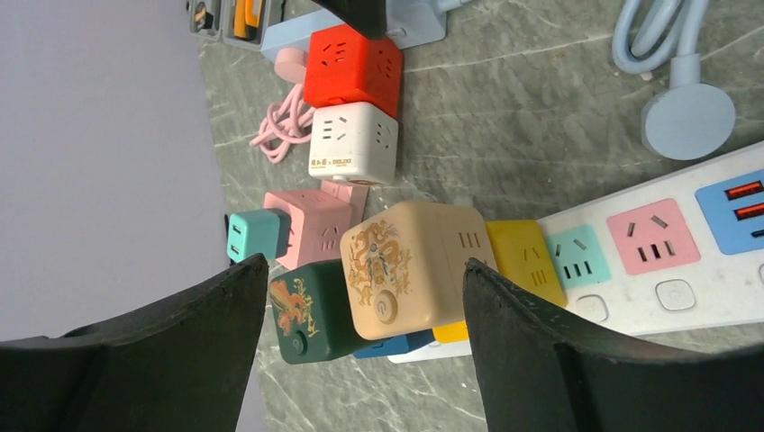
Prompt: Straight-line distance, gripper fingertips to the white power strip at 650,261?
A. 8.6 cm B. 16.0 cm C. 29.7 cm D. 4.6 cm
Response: B

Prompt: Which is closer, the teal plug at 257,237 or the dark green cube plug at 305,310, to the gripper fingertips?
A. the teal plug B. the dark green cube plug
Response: B

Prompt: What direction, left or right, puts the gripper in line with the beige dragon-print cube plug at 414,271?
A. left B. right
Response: B

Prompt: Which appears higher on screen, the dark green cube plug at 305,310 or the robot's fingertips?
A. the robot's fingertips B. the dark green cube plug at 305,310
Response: A

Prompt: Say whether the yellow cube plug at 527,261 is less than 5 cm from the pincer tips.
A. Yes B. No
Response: B

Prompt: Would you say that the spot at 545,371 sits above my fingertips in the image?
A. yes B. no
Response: B

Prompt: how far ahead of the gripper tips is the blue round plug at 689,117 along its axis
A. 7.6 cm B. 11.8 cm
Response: A

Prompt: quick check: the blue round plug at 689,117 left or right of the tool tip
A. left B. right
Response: B

